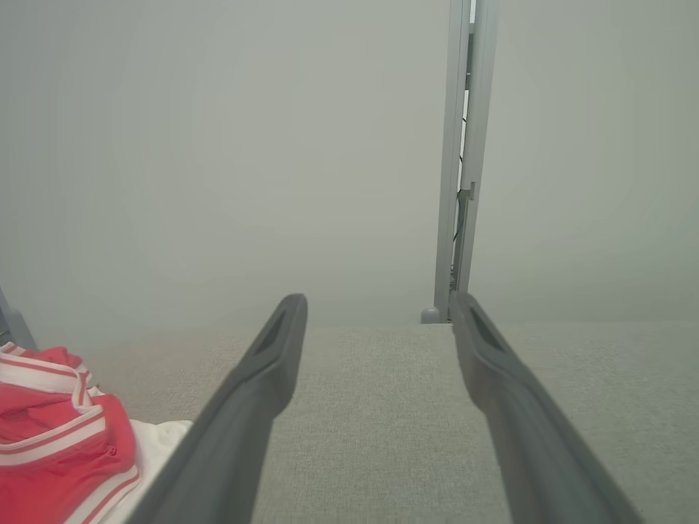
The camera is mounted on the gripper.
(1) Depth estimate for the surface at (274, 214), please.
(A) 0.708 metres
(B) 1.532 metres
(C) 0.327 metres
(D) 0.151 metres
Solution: (A)
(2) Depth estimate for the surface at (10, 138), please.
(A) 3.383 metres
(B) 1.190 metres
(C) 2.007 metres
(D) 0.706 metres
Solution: (D)
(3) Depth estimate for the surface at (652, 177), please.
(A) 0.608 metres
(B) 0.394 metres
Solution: (A)
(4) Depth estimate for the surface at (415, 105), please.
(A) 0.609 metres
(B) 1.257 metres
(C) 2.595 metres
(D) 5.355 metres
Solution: (A)
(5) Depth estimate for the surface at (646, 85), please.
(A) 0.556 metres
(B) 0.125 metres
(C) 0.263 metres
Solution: (A)
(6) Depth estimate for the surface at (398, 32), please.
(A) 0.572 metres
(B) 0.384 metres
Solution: (A)
